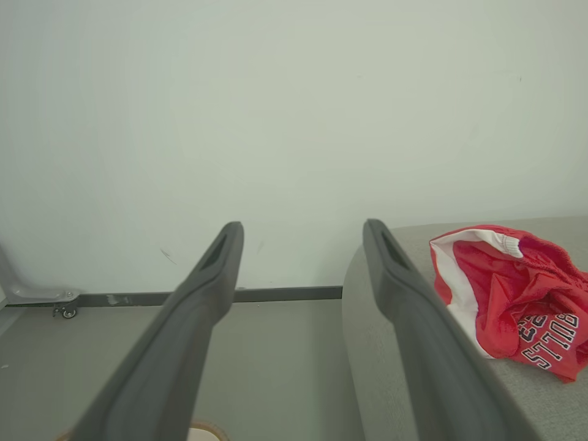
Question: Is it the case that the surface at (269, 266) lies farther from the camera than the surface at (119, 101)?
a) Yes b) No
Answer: a

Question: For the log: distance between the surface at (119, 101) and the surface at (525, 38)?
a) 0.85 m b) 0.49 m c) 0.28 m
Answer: a

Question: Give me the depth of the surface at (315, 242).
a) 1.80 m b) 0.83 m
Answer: b

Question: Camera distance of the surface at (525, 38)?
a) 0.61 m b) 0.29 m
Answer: a

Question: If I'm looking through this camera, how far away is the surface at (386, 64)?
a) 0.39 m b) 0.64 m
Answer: b

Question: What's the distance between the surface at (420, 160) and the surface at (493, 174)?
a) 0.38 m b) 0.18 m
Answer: b

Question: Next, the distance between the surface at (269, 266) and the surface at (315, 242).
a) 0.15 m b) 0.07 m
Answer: a

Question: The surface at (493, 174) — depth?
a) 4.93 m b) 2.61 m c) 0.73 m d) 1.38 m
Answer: c

